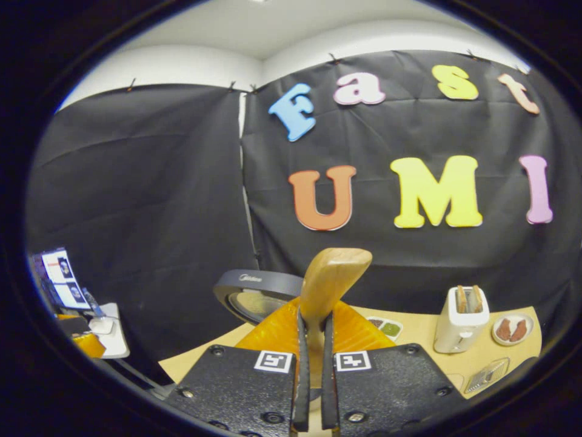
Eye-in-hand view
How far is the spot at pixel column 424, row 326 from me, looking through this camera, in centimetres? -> 44.0 centimeters
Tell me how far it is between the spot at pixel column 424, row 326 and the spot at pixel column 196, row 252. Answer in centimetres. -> 106.2 centimeters
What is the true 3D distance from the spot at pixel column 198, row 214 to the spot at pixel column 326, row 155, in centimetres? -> 69.0 centimeters
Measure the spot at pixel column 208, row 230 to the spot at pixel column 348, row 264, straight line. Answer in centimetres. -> 91.9 centimeters
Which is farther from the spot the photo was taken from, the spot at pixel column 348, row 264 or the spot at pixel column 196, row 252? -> The spot at pixel column 196, row 252
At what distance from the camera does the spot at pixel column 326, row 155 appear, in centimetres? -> 80.2 centimeters
